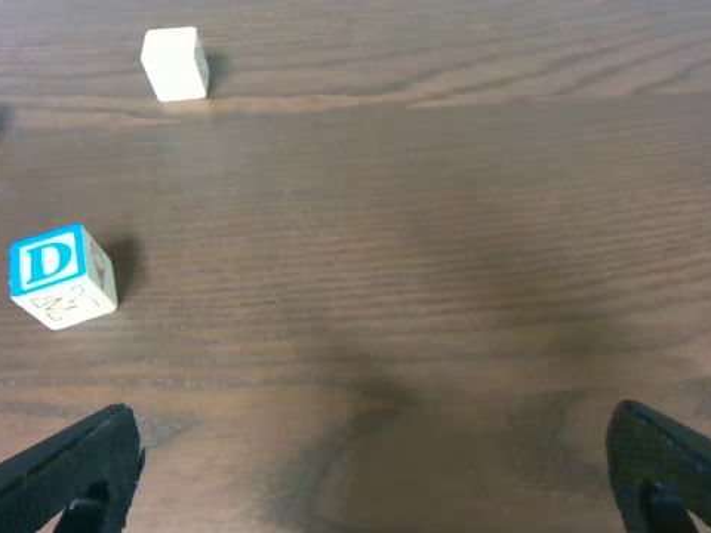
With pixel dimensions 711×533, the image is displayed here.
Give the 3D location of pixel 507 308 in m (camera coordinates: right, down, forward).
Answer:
(0.069, 0.019, 0.215)

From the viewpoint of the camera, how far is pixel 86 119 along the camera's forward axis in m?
0.292

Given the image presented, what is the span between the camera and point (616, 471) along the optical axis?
0.088m

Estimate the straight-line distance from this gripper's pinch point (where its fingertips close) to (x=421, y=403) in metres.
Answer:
0.104

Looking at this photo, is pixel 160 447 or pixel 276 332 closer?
pixel 160 447

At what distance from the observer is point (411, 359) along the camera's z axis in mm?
204

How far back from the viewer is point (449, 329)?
21.1 centimetres

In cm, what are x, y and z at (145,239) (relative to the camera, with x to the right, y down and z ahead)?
(-10.4, -1.4, 24.1)

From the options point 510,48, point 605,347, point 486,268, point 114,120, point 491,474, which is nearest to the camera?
point 491,474

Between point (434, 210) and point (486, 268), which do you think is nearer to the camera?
point (486, 268)

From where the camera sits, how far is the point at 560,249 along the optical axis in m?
0.232

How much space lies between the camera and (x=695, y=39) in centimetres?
32.4

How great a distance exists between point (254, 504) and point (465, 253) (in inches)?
5.57

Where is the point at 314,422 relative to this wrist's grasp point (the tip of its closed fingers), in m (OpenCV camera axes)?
(-0.018, 0.027, 0.096)

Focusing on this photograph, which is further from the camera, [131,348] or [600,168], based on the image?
[600,168]

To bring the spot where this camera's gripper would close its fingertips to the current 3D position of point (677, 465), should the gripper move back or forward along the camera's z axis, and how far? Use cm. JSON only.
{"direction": "back", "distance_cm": 2.5}

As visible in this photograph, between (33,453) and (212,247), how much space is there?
0.169 m

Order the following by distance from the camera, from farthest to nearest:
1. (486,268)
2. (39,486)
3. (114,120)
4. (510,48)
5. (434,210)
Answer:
(510,48) > (114,120) > (434,210) > (486,268) > (39,486)

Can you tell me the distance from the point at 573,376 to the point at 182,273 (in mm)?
181

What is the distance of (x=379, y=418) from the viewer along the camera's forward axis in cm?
19.1

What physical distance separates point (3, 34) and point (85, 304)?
261 millimetres

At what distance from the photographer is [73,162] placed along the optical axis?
272 mm

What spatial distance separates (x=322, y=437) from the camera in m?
0.188

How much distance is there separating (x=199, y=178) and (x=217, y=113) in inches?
2.09

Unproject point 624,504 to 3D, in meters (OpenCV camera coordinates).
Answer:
(0.049, 0.043, 0.086)

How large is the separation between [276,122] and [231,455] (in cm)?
18.7

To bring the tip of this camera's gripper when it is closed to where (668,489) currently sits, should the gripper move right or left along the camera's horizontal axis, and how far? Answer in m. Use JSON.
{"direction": "right", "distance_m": 0.046}
